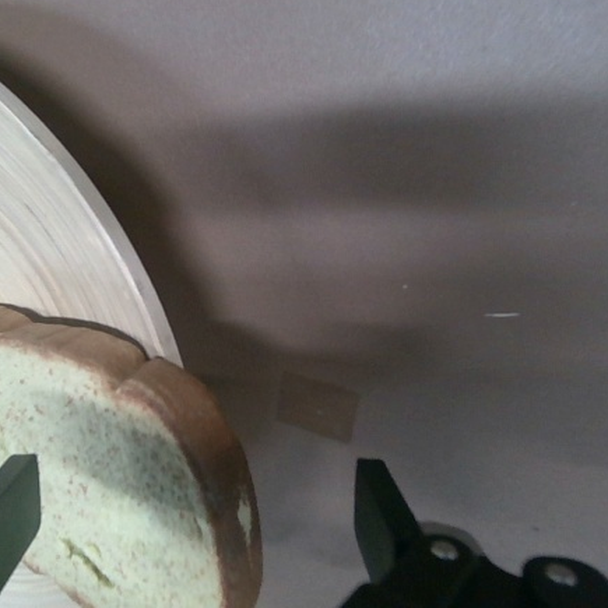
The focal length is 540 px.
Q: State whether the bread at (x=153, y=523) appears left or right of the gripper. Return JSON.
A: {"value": "left"}
